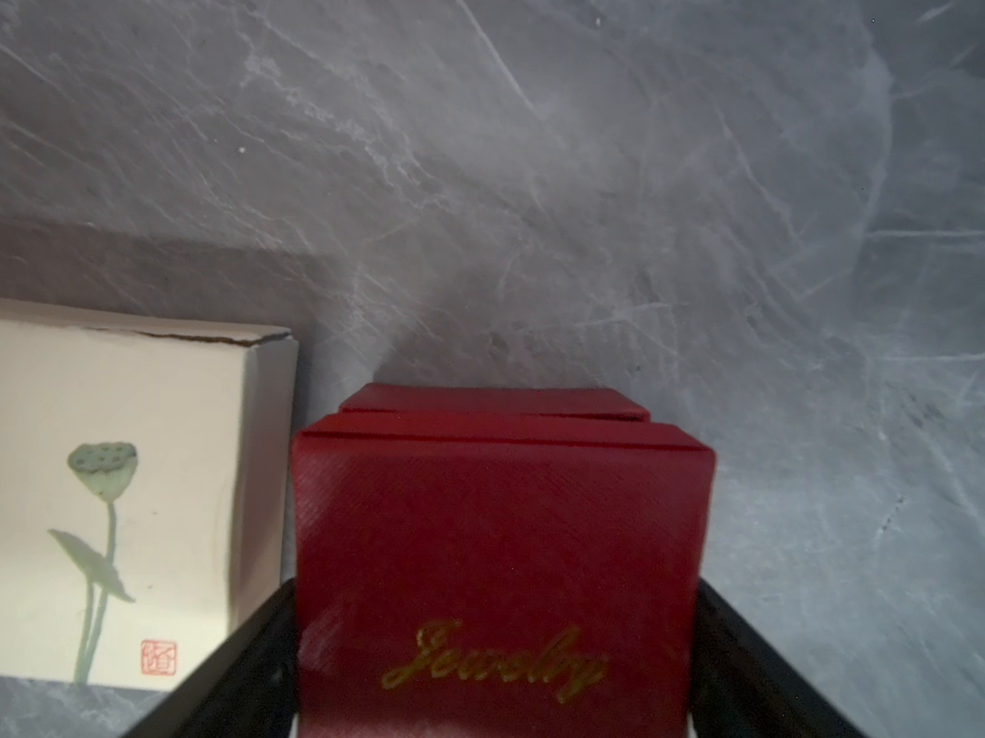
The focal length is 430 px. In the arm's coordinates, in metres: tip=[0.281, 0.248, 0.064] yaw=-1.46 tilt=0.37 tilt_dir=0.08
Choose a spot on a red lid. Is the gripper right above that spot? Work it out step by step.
Red lid: at (501, 545)
Where the gripper would land: (496, 601)
Error right in the picture ~ 0.001 m
Error up in the picture ~ 0.017 m
Picture right, in the arm's axes = (cos(yaw), sin(yaw)) = (cos(-1.46), sin(-1.46)) = (0.111, -0.994)
Picture up, in the arm's axes = (-sin(yaw), cos(yaw)) = (0.994, 0.111)
Move = error right * picture right + error up * picture up = 0.001 * (0.111, -0.994) + 0.017 * (0.994, 0.111) = (0.017, 0.001) m
Goal = tip + move = (0.281, 0.248) + (0.017, 0.001) = (0.298, 0.249) m
Length of the move = sqrt(0.017**2 + 0.001**2) = 0.017 m
Lined up (within 0.02 m)? 0.017 < 0.02, so yes
